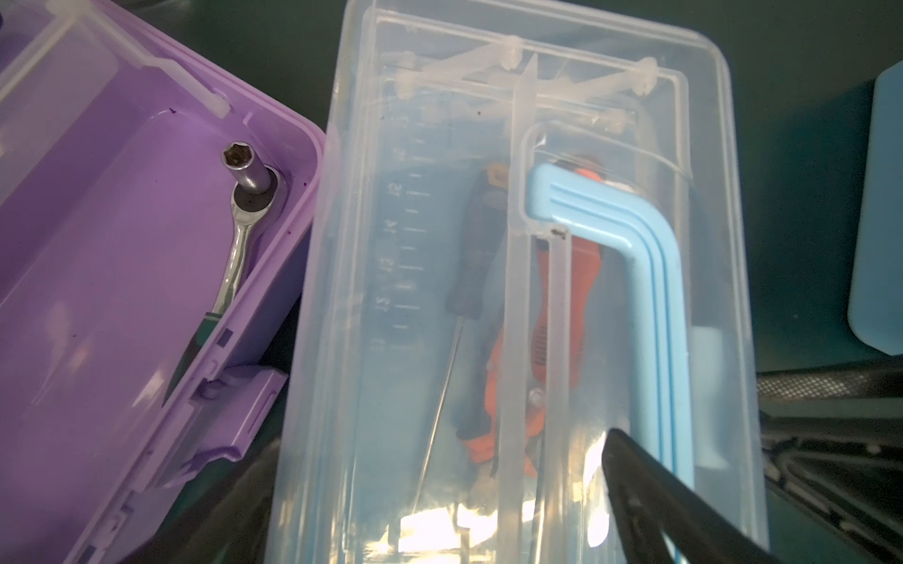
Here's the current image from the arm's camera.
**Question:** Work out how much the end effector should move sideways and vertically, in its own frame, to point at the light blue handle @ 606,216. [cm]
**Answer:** The gripper should go 5.0 cm right and 5.8 cm up.

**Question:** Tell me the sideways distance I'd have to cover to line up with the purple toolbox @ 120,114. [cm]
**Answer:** Estimate: 20.3 cm left.

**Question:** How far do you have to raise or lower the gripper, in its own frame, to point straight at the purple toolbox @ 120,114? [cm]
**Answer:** In the end effector's frame, the vertical correction needed to align with the purple toolbox @ 120,114 is 8.3 cm up.

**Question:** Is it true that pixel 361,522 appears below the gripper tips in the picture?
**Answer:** Yes.

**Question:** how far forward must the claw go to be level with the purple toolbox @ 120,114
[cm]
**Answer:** 15.3 cm or so.

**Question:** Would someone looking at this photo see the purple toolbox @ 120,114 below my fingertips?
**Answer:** No.

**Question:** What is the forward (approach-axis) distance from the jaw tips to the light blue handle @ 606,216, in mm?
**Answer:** Still 35 mm.

